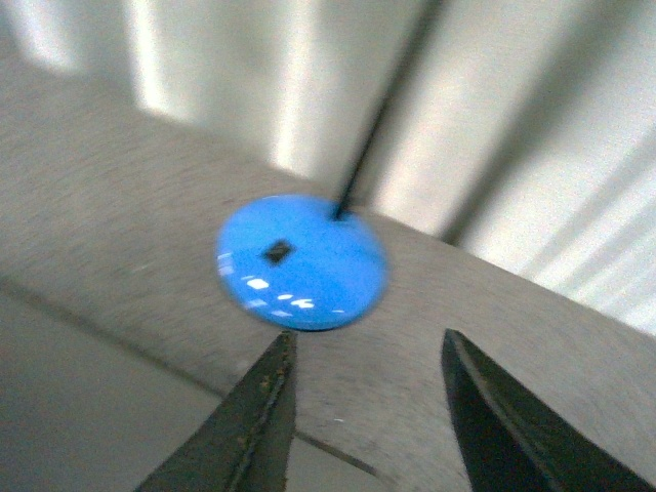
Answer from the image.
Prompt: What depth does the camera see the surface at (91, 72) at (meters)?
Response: 0.469 m

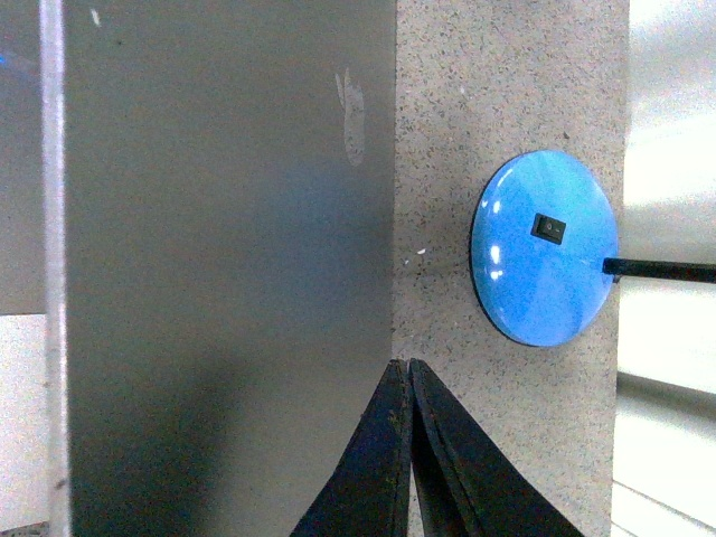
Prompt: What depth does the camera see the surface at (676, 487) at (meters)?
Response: 0.337 m

